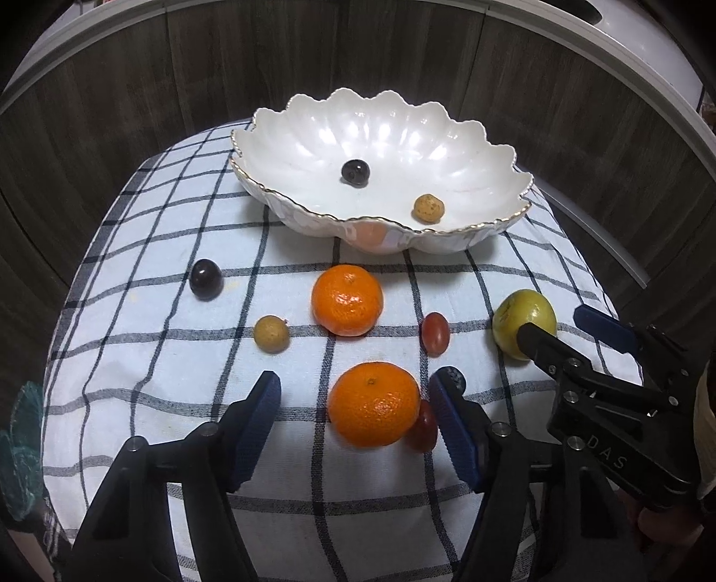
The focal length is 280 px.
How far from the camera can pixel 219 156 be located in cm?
28.8

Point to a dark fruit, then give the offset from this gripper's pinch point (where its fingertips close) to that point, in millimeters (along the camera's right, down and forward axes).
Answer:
(355, 171), offset (1, -160, 108)

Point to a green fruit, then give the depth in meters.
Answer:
(522, 320), 0.147 meters

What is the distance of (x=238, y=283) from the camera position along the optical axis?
19.1 cm

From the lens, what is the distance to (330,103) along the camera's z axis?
0.276 m

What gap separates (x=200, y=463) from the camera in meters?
0.057

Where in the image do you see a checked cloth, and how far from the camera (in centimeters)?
(134, 251), 19.7 centimeters

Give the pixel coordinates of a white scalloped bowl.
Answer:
(470,148)

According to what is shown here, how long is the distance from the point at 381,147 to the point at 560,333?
0.286m

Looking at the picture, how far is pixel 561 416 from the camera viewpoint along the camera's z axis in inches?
3.11

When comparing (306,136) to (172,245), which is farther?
(306,136)

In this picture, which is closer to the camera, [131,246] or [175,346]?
[175,346]

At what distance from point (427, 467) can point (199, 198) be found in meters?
0.307

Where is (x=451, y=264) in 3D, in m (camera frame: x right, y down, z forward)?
(0.081, -0.033, 0.217)

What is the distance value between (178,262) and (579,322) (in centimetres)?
31.9

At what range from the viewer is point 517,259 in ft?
0.739

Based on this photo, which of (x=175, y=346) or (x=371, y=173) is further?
(x=371, y=173)

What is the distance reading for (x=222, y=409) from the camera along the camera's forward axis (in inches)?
5.51

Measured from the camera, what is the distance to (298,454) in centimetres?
13.2

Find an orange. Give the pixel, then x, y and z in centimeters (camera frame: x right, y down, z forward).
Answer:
(374, 404), at (0.9, 4.5, 11.9)

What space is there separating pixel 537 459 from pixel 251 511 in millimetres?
137

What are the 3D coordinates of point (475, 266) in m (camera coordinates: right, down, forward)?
(0.104, -0.032, 0.217)
